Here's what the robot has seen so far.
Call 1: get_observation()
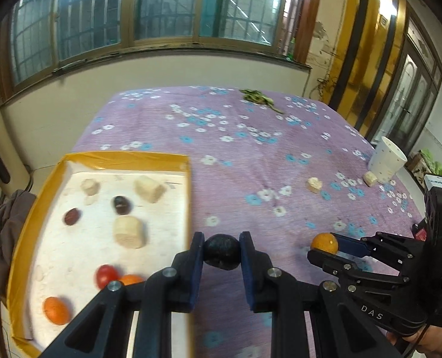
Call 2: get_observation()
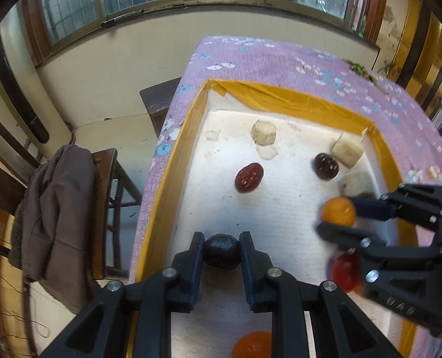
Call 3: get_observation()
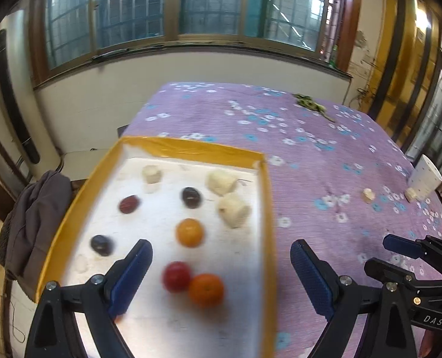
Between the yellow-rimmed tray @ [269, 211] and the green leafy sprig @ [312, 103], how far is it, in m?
0.495
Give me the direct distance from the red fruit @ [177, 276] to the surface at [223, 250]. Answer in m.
0.065
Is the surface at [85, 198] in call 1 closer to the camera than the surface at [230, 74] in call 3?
Yes
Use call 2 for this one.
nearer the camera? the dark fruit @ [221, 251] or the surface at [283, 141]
dark fruit @ [221, 251]
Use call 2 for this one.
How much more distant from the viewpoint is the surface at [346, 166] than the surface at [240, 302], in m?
0.073
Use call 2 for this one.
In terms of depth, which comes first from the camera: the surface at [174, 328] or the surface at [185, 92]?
surface at [174, 328]
